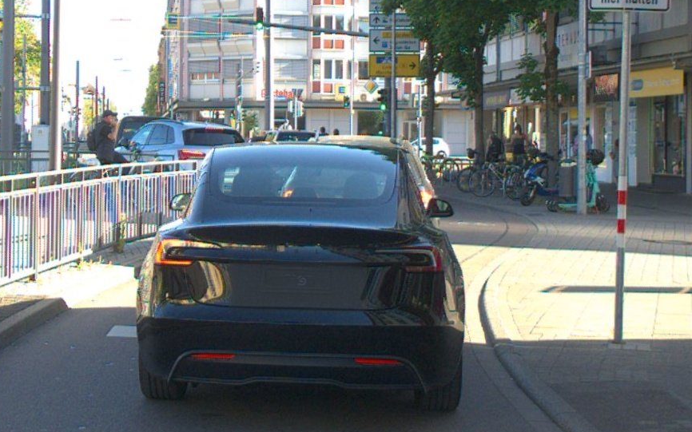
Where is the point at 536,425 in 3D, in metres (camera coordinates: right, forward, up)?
(1.01, 7.13, -1.06)

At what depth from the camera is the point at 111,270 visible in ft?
41.7

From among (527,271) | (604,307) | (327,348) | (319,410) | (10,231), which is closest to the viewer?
(327,348)

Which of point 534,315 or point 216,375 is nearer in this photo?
point 216,375

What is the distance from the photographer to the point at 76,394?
24.6 ft

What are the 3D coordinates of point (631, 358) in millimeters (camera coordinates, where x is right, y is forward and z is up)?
(1915, 9039, -908)

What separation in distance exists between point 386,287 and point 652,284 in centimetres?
754

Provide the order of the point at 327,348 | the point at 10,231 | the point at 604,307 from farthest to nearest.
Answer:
the point at 604,307 > the point at 10,231 > the point at 327,348

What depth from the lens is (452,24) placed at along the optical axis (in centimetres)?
3440

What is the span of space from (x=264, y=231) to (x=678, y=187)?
29.8 m

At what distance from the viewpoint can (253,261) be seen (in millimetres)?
6592

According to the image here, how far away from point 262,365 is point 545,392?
7.19 ft

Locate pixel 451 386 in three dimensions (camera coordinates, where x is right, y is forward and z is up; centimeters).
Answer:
(57, 720, -89)

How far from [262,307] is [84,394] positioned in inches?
56.8

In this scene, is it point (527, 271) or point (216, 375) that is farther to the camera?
point (527, 271)

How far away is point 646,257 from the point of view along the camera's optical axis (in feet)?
54.7

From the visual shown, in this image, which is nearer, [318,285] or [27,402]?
[318,285]

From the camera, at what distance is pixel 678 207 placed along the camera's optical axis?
28073mm

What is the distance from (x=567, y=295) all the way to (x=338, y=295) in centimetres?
630

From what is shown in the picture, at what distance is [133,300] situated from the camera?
11.4 meters

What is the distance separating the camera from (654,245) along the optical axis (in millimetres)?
18396

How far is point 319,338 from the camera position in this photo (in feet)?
21.8

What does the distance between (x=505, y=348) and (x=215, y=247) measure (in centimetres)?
336
